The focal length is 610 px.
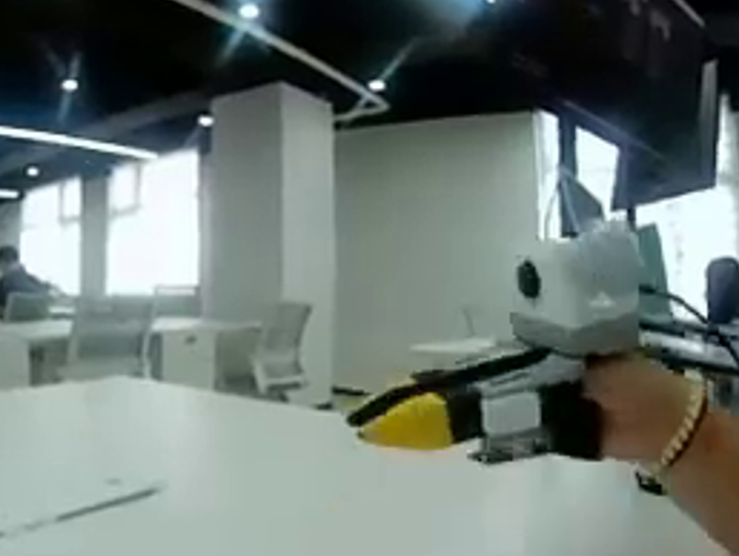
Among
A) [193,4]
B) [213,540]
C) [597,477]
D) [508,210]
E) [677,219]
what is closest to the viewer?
[213,540]

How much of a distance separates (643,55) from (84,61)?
4329mm

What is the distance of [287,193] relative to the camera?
4470 millimetres

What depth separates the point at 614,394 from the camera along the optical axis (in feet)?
1.196

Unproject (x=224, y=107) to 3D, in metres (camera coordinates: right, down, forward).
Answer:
(-1.083, -1.403, 4.716)

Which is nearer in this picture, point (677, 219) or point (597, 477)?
point (597, 477)

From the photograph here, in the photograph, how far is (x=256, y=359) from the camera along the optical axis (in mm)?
3583

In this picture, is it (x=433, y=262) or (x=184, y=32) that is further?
(x=433, y=262)

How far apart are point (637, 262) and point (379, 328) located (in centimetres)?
487.4

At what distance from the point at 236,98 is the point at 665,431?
4.753m

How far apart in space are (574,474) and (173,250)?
17.154 ft

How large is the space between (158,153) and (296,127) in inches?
71.76

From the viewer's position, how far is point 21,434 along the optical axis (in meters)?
0.774

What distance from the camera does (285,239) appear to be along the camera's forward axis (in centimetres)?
440.0

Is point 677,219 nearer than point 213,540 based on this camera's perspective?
No

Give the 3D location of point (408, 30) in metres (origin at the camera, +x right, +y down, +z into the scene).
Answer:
(0.374, -1.765, 4.122)

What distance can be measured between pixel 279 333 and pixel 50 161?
11.422 ft

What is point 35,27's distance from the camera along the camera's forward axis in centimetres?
357.3

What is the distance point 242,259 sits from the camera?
4507 millimetres

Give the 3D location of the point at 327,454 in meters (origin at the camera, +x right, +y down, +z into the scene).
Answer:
(-0.054, 0.241, 0.815)

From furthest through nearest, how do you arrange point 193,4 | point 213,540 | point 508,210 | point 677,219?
point 508,210
point 677,219
point 193,4
point 213,540

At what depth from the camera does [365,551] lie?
19.11 inches

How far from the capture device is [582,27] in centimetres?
92.6
